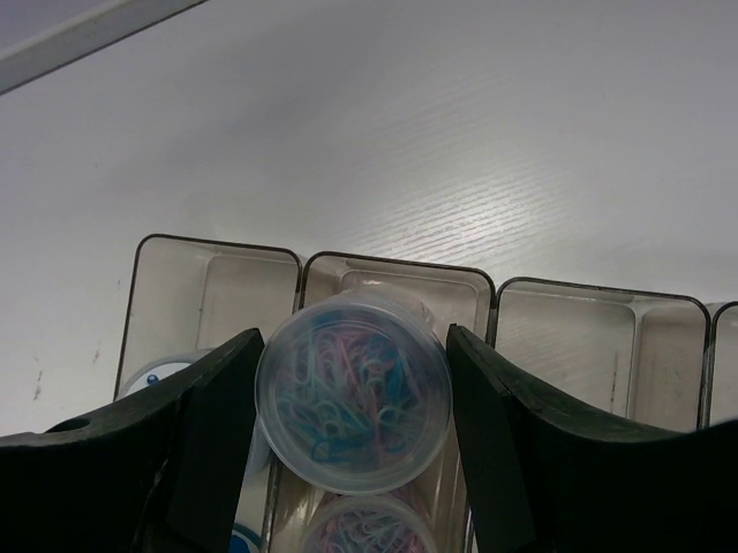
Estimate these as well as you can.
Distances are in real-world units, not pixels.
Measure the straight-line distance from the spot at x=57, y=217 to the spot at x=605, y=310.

32.1 centimeters

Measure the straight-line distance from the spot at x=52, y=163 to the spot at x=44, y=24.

10.0 centimeters

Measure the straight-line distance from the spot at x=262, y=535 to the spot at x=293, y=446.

14.4 centimeters

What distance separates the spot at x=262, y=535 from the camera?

24.3 centimeters

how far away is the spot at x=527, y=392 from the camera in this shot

9.0 centimeters

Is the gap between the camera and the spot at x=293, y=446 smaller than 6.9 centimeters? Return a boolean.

false

